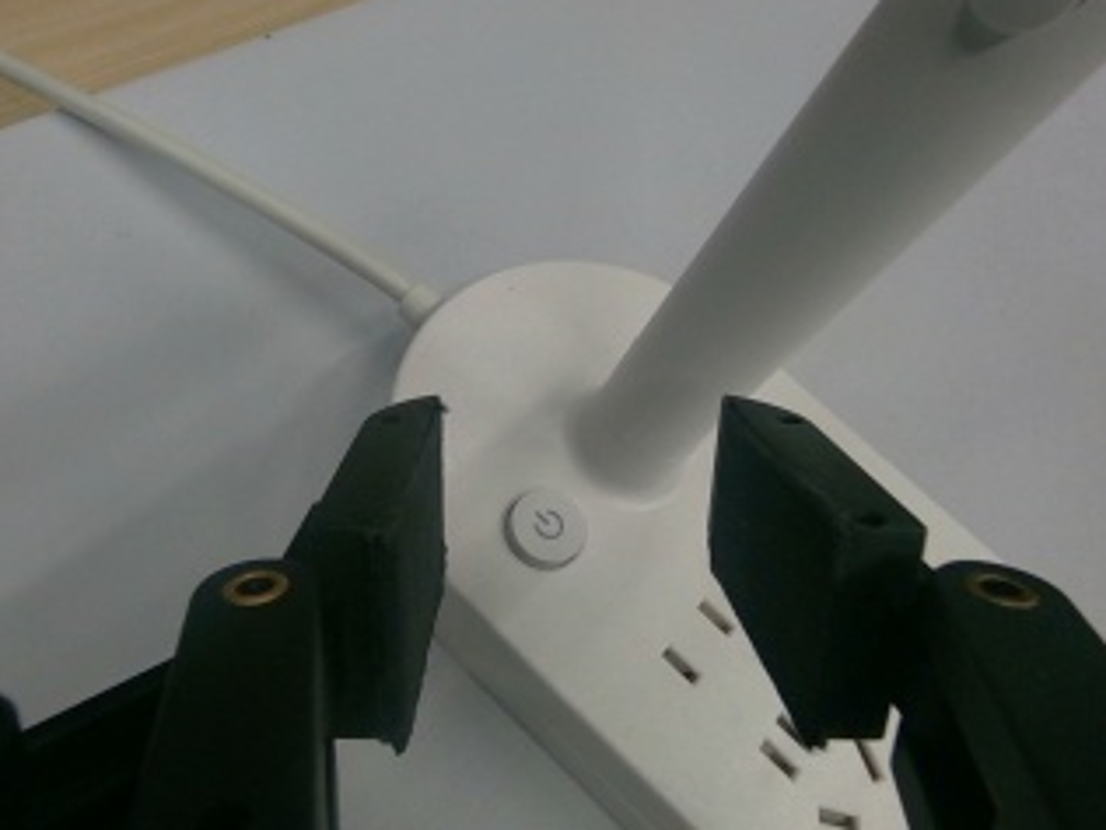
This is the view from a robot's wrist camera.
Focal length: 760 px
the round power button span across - 1.5 cm.
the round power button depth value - 14.9 cm.
